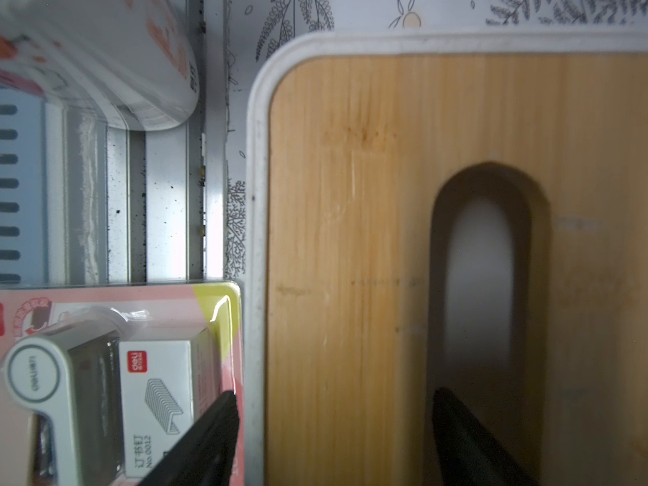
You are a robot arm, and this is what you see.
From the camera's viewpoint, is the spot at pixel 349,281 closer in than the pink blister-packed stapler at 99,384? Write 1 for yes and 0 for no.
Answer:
1
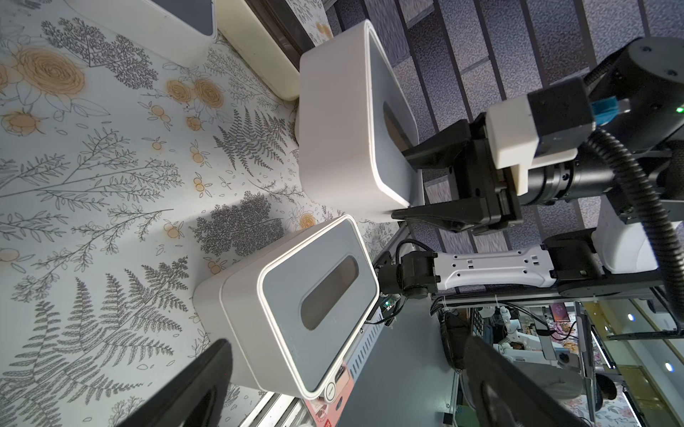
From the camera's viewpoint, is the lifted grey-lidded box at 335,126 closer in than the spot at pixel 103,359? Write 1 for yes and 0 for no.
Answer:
1
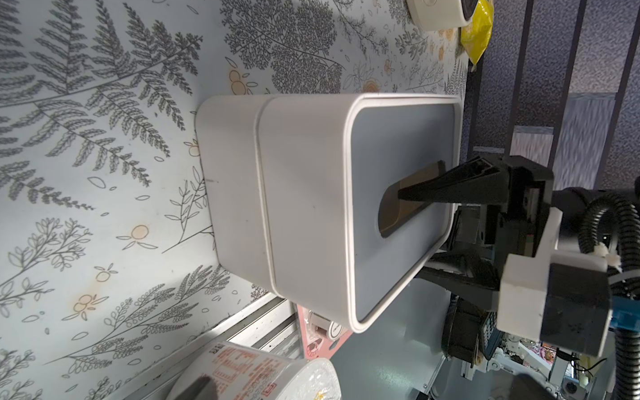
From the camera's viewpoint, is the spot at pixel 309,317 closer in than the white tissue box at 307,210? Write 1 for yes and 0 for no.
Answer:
0
